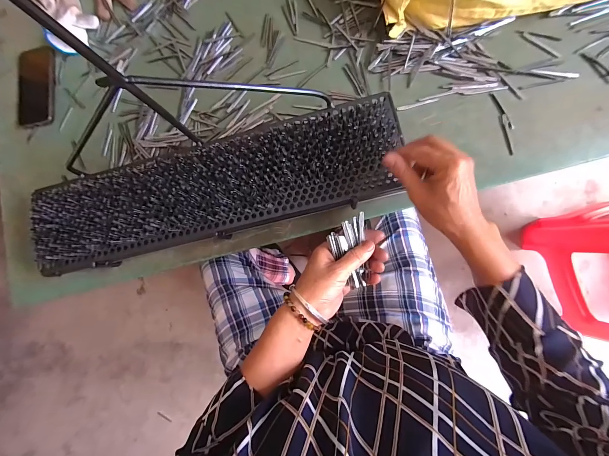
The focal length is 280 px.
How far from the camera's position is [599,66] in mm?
437

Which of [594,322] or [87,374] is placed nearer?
[594,322]

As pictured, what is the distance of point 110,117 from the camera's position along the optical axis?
538mm

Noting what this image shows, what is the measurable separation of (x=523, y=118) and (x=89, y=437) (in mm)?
1789

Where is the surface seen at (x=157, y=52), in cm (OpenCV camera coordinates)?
(-28.8, -34.4, 54.6)

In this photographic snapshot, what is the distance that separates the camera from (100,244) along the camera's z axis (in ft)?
1.436

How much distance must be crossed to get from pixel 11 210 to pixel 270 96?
22.35 inches

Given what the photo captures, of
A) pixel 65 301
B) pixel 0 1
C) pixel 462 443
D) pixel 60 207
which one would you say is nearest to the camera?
pixel 462 443

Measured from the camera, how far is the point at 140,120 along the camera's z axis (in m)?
0.532

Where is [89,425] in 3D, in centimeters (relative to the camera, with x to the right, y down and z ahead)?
(-90.5, 83.1, 117.5)

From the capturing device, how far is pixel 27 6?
195 millimetres

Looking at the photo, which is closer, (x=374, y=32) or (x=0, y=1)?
(x=374, y=32)

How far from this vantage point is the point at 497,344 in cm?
32.0

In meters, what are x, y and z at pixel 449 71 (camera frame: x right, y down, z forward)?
(0.241, -0.260, 0.463)

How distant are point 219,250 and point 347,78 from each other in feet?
1.232

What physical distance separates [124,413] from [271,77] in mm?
1360

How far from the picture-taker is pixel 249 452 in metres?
0.234

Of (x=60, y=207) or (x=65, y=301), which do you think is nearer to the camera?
(x=60, y=207)

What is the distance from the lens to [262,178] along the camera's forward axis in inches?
16.15

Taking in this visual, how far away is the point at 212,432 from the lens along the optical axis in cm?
30.4

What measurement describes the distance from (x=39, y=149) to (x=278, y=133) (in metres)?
0.548

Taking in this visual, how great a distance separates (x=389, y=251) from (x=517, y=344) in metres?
0.246

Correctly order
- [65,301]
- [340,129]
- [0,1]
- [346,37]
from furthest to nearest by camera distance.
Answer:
[65,301]
[0,1]
[346,37]
[340,129]
